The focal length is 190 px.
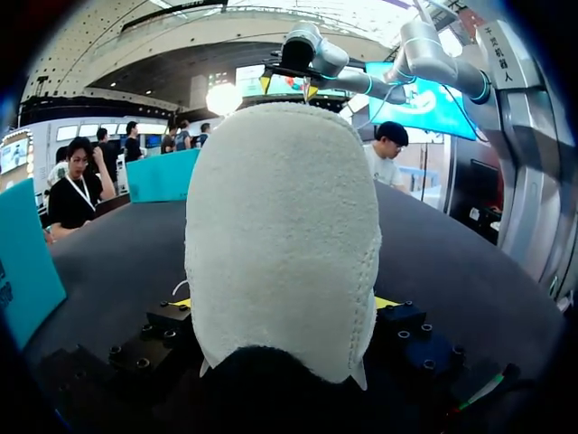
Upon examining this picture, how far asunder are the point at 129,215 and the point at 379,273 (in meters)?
0.531

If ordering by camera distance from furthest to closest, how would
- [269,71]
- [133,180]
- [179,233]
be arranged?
1. [133,180]
2. [269,71]
3. [179,233]

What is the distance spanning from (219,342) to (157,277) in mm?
167

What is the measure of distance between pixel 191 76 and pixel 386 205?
712.8 centimetres

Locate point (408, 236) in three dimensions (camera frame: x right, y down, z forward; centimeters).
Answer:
(19.1, 2.4, 25.9)

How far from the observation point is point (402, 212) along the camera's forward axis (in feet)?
1.216

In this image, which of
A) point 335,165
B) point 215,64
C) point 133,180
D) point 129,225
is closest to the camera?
point 335,165

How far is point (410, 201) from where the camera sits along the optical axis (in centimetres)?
48.1

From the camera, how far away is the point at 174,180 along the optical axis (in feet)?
1.492

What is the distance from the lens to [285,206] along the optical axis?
0.148ft

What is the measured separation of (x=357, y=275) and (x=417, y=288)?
15.4cm

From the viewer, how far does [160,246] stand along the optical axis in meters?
0.229

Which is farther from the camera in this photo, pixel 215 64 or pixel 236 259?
pixel 215 64

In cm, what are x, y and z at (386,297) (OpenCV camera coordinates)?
(8.7, 6.6, 14.3)

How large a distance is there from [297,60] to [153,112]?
7268 millimetres

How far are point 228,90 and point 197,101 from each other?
192.9 centimetres

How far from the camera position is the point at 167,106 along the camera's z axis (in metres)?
4.855

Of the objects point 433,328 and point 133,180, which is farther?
point 133,180

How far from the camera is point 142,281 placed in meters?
0.153

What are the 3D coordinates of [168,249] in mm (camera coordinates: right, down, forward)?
(-163, 38, 223)

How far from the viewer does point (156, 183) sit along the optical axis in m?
0.460

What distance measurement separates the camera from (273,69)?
0.334 m

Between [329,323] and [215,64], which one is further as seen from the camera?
[215,64]
